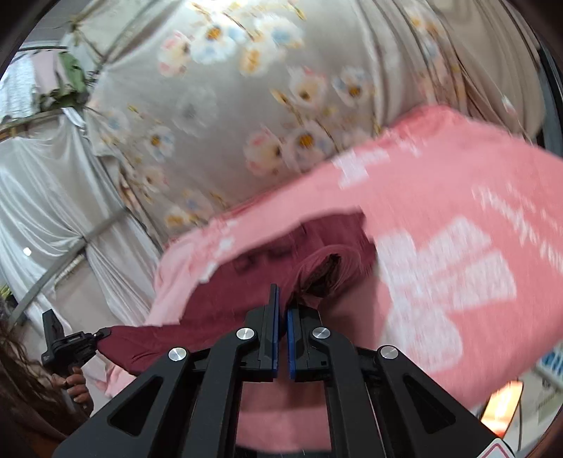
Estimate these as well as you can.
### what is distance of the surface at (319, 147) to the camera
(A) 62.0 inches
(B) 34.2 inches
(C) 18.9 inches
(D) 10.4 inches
(B) 34.2 inches

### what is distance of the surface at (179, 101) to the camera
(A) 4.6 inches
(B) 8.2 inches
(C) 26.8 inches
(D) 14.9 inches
(C) 26.8 inches

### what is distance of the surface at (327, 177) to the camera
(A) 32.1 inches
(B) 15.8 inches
(A) 32.1 inches

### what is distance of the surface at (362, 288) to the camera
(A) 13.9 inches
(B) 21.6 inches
(A) 13.9 inches

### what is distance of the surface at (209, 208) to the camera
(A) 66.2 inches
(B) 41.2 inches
(B) 41.2 inches

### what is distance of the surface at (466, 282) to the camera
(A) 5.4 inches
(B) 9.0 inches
(B) 9.0 inches

